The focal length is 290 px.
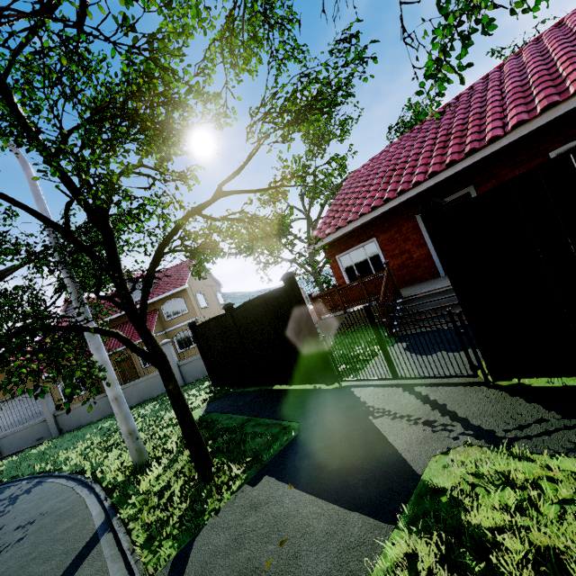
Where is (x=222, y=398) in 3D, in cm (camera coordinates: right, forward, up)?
(-213, 941, -360)

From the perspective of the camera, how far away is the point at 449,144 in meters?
8.64

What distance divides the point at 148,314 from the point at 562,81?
2731cm

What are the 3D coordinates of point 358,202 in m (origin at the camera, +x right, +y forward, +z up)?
(2.72, 11.09, 3.31)

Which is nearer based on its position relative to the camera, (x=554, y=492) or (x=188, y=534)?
(x=554, y=492)

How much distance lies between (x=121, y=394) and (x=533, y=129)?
36.1 feet

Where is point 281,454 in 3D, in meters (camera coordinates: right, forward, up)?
(-0.10, 4.45, -2.58)

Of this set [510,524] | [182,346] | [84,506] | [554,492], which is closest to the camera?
[510,524]

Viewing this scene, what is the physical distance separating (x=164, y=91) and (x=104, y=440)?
35.6 feet

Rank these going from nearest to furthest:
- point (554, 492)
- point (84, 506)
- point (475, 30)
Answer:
1. point (554, 492)
2. point (475, 30)
3. point (84, 506)

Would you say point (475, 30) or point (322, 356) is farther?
point (322, 356)

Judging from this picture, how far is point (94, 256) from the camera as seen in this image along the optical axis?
4750 millimetres

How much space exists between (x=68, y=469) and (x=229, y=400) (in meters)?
5.28

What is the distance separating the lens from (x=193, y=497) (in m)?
4.36

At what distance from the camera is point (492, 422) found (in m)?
3.27

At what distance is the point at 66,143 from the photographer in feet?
9.45

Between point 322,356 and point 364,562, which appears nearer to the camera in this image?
point 364,562

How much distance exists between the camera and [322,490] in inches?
132

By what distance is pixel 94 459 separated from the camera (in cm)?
778

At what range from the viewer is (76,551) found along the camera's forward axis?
4.35m

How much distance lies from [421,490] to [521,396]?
182cm

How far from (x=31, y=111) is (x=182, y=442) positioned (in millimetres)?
6447

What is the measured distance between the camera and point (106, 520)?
16.1ft
